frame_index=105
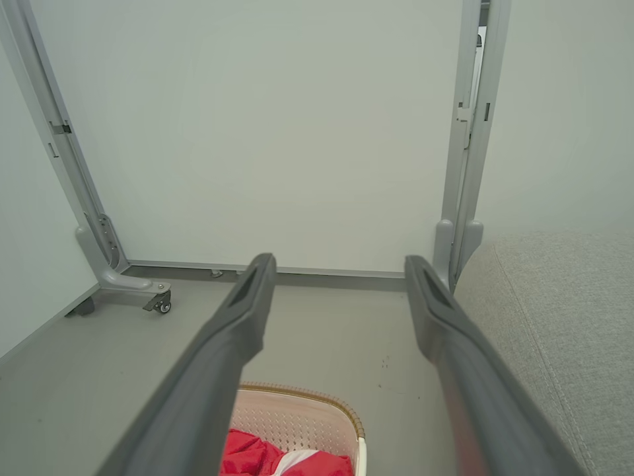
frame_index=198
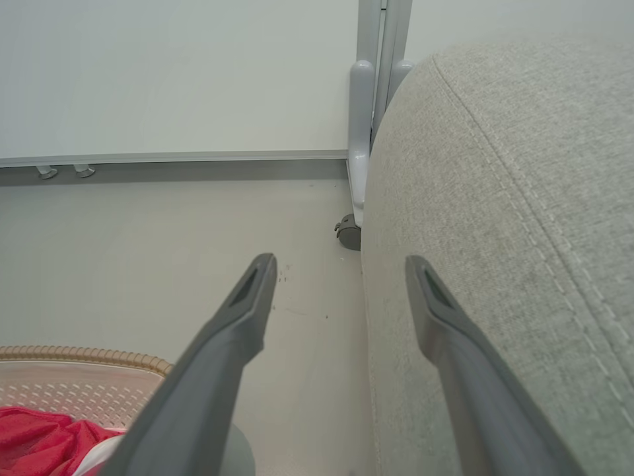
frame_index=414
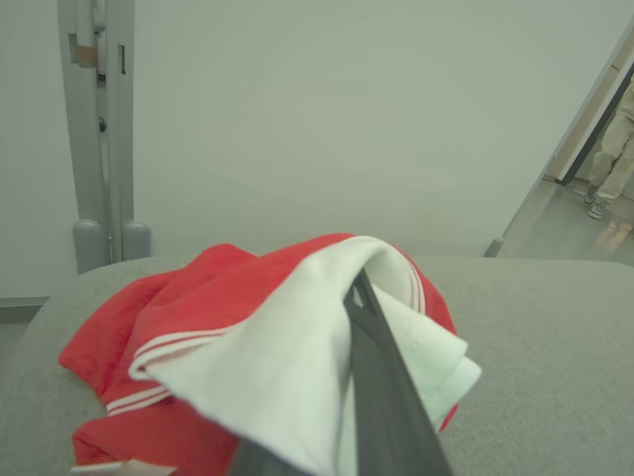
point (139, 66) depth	17.2 inches.
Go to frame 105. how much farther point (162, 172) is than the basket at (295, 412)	14.5 inches.
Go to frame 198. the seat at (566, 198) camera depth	4.6 inches.
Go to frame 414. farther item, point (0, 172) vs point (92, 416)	Point (0, 172).
